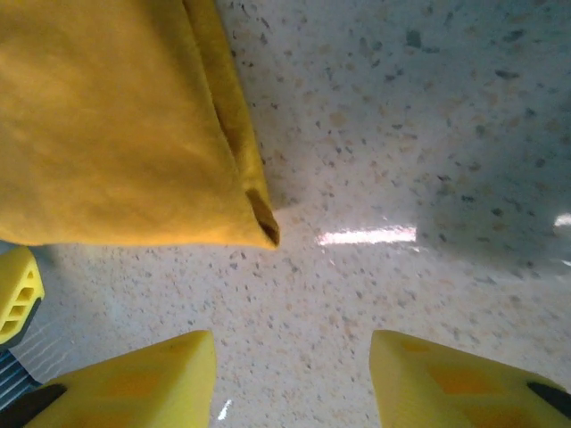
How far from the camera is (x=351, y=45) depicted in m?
0.09

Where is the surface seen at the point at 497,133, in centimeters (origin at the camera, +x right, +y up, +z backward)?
(4.8, 1.9, -7.9)

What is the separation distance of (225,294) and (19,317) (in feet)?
0.56

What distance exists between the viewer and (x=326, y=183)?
10.8 cm

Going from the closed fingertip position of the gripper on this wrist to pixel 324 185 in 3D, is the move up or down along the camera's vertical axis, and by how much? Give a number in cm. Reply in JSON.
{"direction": "up", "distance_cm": 4.5}

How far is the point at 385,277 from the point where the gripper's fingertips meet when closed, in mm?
42

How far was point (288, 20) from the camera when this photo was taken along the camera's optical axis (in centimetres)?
8.9

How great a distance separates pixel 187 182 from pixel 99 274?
15.7 cm

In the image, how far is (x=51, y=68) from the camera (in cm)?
11.9

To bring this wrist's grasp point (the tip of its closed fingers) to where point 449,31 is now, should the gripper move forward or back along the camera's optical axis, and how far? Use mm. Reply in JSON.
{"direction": "back", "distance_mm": 19}

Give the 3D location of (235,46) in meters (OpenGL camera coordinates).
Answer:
(-0.015, 0.049, -0.100)

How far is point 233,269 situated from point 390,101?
0.10 meters

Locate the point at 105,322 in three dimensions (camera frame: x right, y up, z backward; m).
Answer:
(-0.143, -0.082, -0.273)

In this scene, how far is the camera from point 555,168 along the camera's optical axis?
0.08 m

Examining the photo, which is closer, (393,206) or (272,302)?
(393,206)

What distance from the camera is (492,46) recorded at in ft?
0.24

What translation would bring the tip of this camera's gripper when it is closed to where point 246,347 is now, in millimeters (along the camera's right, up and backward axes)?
(-23, -34, -91)

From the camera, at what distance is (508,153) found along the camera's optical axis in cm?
8.0

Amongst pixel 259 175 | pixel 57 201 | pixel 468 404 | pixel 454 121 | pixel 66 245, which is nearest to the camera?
pixel 468 404

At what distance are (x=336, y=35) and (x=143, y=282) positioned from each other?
174mm

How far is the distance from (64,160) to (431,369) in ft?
0.47

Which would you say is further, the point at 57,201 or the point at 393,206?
the point at 57,201

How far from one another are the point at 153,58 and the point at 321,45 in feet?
0.16

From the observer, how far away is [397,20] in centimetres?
7.8

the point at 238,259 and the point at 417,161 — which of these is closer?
the point at 417,161

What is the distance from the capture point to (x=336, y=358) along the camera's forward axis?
151mm

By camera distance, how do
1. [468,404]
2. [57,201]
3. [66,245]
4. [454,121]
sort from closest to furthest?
[468,404]
[454,121]
[57,201]
[66,245]
